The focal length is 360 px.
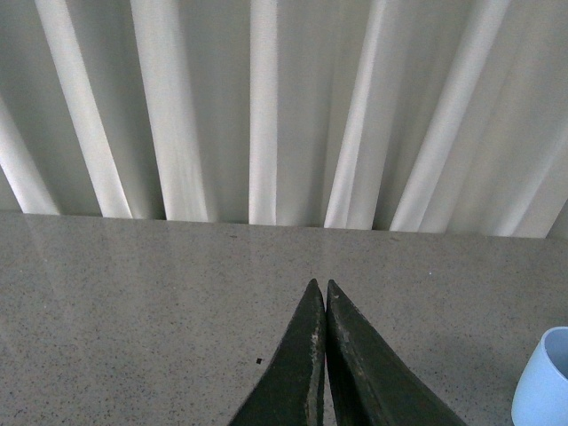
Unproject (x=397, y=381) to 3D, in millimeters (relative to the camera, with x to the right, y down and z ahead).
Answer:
(20, 29, 63)

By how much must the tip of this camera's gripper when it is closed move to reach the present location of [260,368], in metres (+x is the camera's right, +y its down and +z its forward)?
(-0.035, 0.148, 0.295)

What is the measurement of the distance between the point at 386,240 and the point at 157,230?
405 mm

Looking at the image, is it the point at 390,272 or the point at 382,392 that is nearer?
the point at 382,392

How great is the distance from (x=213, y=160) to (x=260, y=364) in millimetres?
341

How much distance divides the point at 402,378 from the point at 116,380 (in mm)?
402

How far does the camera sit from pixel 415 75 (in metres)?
0.515

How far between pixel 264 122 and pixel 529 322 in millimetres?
455

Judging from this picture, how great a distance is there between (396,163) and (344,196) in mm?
104

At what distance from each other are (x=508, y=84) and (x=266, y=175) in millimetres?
382

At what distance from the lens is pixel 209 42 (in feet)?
1.620

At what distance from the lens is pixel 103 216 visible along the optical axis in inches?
26.53

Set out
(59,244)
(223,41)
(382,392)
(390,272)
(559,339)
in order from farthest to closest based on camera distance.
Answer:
(59,244), (390,272), (223,41), (559,339), (382,392)

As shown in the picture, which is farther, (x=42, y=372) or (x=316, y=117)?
(x=316, y=117)

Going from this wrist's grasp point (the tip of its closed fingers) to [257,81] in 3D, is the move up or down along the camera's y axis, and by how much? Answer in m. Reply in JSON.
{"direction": "up", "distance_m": 0.210}

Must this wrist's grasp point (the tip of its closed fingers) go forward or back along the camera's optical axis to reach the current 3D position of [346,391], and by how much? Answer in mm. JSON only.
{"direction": "back", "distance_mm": 28}

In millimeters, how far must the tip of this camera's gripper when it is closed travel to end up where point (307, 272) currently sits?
445

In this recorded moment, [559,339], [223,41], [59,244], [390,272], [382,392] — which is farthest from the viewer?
[59,244]

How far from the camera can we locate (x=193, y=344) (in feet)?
1.382

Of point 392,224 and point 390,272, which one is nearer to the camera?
point 390,272

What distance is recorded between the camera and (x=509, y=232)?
2.084ft

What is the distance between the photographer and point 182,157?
567 mm

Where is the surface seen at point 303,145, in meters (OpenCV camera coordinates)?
(0.031, -0.117, 0.570)

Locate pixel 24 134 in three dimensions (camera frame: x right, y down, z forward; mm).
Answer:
(-428, -138, 580)

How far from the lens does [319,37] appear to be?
488 millimetres

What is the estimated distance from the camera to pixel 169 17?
1.460 feet

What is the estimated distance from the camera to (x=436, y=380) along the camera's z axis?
1.281 ft
